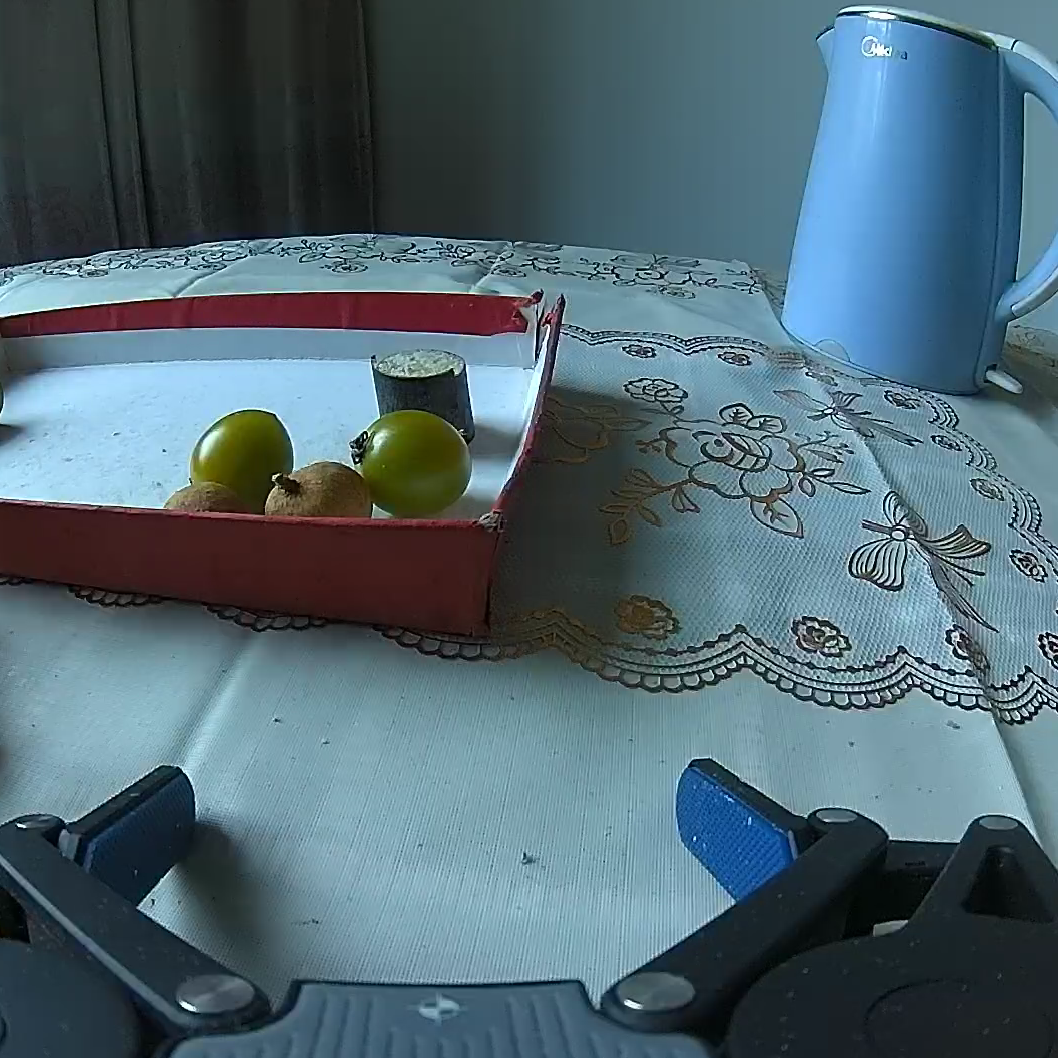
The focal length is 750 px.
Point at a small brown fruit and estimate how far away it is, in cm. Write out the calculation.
Pixel: (323, 489)
Edges: (273, 488), (369, 490)
Size in the image = √((369 - 273)² + (490 - 488)²) = 96 px
Actual size ≈ 2.7 cm
Depth = focal length · actual size / size in the image = 750 · 2.7 / 96 = 21.1 cm
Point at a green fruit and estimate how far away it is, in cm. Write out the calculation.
Pixel: (412, 458)
Edges: (369, 486), (462, 438)
Size in the image = √((462 - 369)² + (486 - 438)²) = 105 px
Actual size ≈ 3.1 cm
Depth = focal length · actual size / size in the image = 750 · 3.1 / 105 = 22.1 cm
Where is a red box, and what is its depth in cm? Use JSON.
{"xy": [373, 572], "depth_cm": 18.3}
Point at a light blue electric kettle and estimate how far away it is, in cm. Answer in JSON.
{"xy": [907, 286], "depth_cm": 33.6}
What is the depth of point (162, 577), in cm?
19.7
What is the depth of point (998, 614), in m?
0.199
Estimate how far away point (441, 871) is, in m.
0.141
